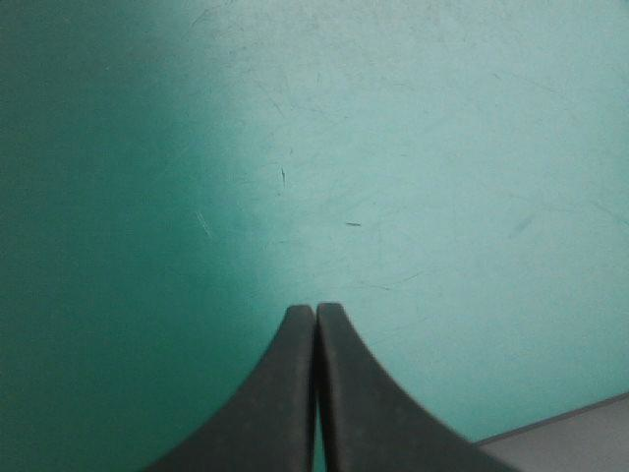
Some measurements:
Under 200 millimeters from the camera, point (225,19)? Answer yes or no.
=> no
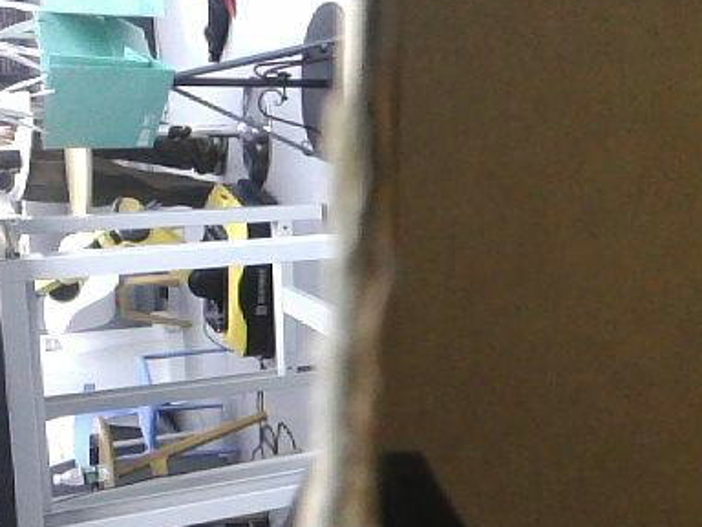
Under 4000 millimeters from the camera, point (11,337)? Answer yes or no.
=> yes
